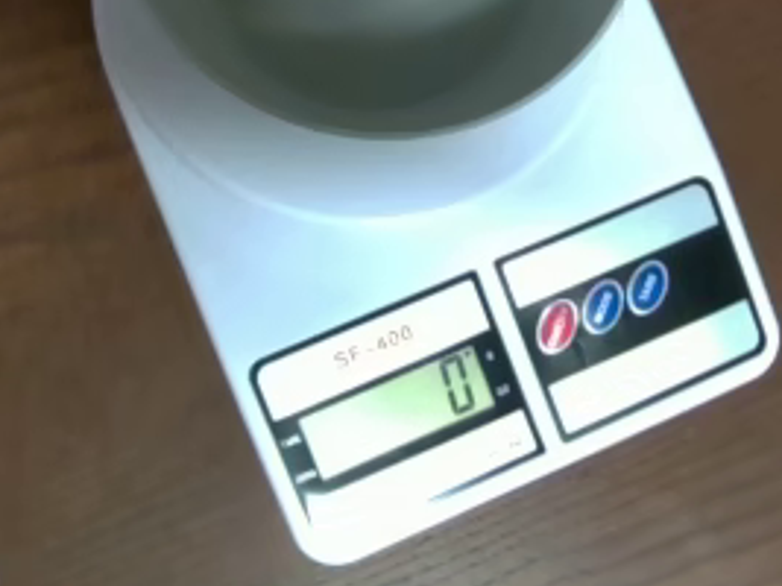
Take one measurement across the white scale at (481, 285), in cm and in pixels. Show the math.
Real size ≈ 14.9 cm
Edge pixels: (181, 254), (670, 59)
Apparent size = √((670 − 181)² + (254 − 59)²) = 526 px
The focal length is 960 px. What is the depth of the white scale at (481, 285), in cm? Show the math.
Distance from the camera = focal length × real size / apparent size = 960 × 14.9 / 526 = 27.2 cm
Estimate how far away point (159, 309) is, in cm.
27.5
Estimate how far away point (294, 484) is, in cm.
25.7
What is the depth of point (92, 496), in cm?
26.8
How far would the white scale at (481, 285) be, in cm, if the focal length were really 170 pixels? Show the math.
Distance from the camera = focal length × real size / apparent size = 170 × 14.9 / 526 = 4.8 cm
